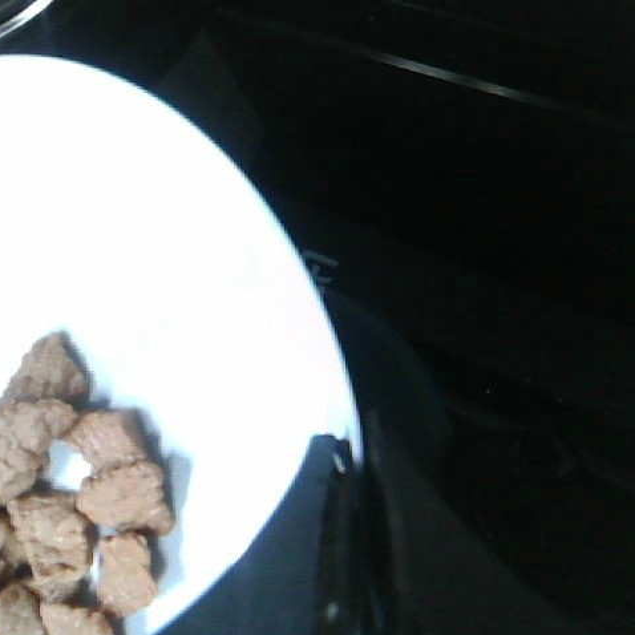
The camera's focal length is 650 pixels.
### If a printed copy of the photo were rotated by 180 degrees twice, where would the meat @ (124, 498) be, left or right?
left

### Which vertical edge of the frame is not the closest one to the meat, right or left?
right

